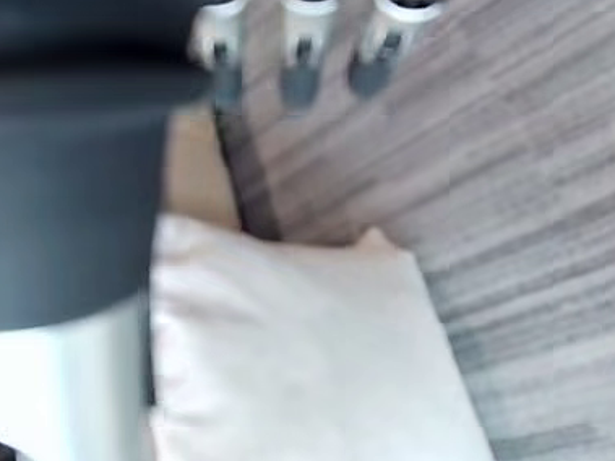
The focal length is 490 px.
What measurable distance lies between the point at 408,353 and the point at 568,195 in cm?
21.6

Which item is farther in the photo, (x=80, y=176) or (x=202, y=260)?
(x=202, y=260)

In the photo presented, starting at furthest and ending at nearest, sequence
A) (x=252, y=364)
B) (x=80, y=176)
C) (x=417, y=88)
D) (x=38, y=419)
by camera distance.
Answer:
(x=417, y=88) → (x=252, y=364) → (x=38, y=419) → (x=80, y=176)

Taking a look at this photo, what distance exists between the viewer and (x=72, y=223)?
59 mm

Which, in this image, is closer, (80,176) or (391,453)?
(80,176)

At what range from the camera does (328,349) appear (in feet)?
1.515

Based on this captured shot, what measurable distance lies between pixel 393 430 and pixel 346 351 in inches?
3.00

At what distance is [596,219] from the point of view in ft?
1.658

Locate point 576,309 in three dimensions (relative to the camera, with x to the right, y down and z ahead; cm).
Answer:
(24.5, 7.2, 50.1)

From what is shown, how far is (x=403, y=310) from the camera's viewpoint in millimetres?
519

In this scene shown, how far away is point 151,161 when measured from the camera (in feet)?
0.201

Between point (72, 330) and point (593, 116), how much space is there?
0.557 m

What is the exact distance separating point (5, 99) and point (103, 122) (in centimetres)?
1.0

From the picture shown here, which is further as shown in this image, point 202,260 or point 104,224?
point 202,260

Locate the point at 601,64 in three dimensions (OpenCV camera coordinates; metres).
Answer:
(0.283, -0.164, 0.523)

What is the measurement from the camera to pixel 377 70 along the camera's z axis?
0.499 ft

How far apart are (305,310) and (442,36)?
1.166 feet

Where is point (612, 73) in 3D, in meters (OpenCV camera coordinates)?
(0.290, -0.152, 0.519)

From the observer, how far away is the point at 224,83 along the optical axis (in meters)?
0.137

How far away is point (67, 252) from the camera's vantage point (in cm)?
6.2

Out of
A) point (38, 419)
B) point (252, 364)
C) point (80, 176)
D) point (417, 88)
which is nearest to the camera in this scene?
point (80, 176)

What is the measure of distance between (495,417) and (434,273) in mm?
144

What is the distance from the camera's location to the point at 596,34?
0.529 m
